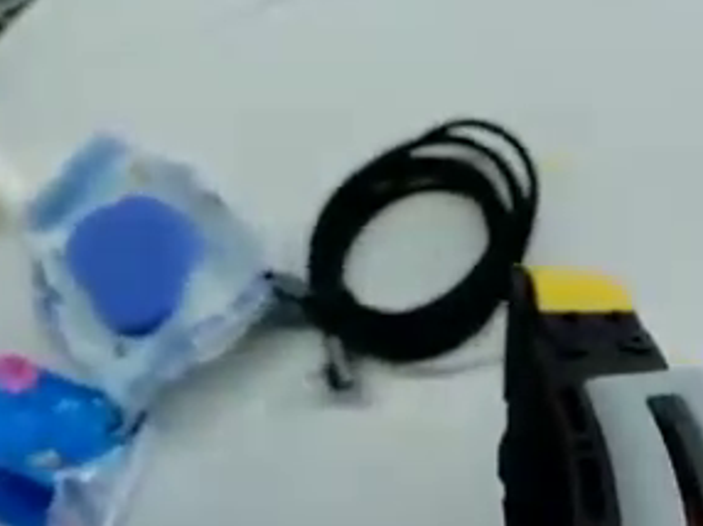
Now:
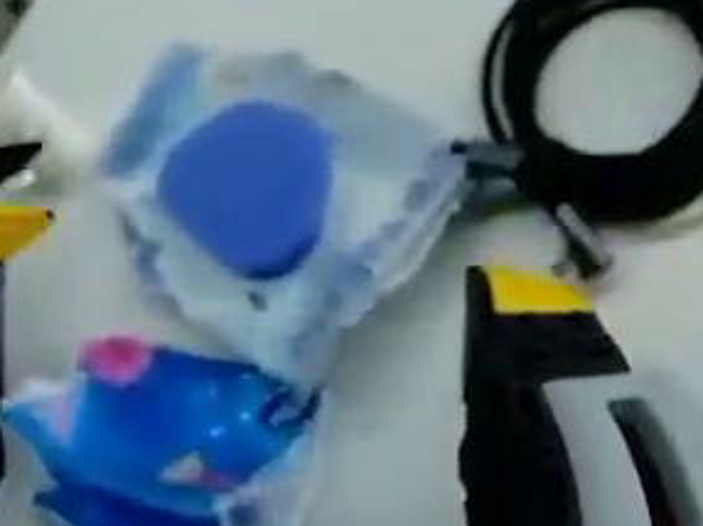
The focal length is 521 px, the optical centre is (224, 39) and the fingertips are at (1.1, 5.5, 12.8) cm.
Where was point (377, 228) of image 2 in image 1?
[206, 317]
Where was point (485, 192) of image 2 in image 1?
[286, 311]
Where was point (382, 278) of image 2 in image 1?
[199, 353]
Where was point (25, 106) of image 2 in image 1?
out of view
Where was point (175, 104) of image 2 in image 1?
[94, 182]
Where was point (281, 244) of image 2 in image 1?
[145, 313]
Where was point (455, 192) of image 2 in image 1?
[263, 306]
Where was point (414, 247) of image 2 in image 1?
[223, 337]
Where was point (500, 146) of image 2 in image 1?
[302, 281]
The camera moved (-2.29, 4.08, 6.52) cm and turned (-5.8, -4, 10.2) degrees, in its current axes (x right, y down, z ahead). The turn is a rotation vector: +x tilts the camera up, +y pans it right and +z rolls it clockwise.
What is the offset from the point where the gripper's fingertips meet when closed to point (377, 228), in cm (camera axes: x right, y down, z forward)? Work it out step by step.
In image 1: (206, 317)
Lens distortion: too large to triangulate
Depth by eye ≈ 16.6 cm
Right of the camera ≈ 5.3 cm
Down from the camera ≈ 6.5 cm
Offset = (right, down, depth) - fingertips = (5.3, 6.5, 16.6) - (1.1, 5.5, 12.8) = (4.2, 1.0, 3.8) cm
Between the fingers? no
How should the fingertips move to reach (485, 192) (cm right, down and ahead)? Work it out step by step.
In image 1: (286, 311)
Lens distortion: too large to triangulate
Depth by eye ≈ 15.5 cm
Right of the camera ≈ 8.8 cm
Down from the camera ≈ 5.2 cm
Offset = (right, down, depth) - fingertips = (8.8, 5.2, 15.5) - (1.1, 5.5, 12.8) = (7.7, -0.3, 2.7) cm
Between the fingers? no
